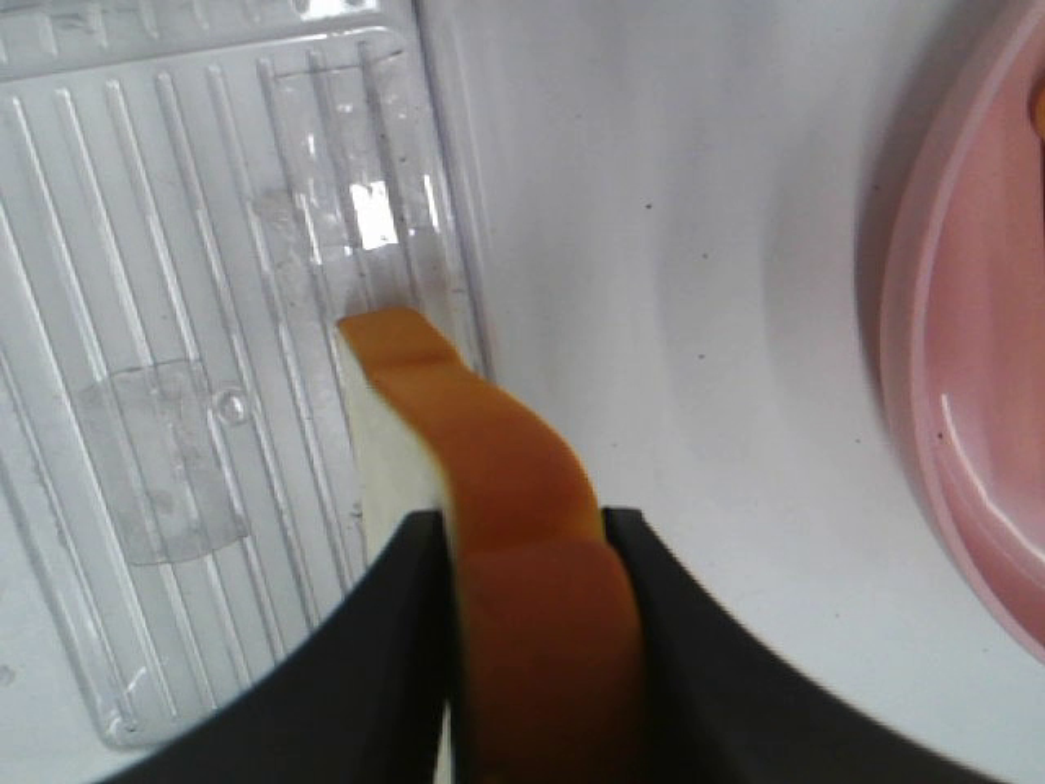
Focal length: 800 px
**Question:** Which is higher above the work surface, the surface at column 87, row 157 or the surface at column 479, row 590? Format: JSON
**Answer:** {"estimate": "surface at column 479, row 590"}

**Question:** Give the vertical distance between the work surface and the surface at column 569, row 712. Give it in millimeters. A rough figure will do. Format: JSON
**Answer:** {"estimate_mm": 123}

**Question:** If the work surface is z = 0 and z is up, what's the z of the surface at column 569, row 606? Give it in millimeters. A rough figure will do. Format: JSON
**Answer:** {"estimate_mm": 115}

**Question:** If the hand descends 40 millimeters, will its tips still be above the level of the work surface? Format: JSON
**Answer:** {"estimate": true}

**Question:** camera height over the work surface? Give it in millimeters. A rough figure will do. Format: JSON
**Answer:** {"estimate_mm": 192}

